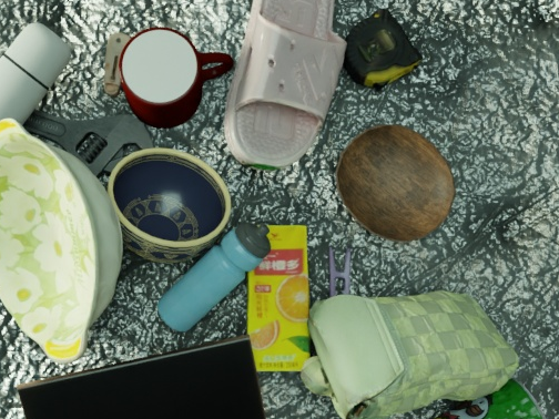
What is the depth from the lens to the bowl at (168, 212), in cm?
93.2
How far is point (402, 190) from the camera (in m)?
0.945
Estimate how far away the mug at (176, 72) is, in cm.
93.9
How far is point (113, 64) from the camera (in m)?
0.950
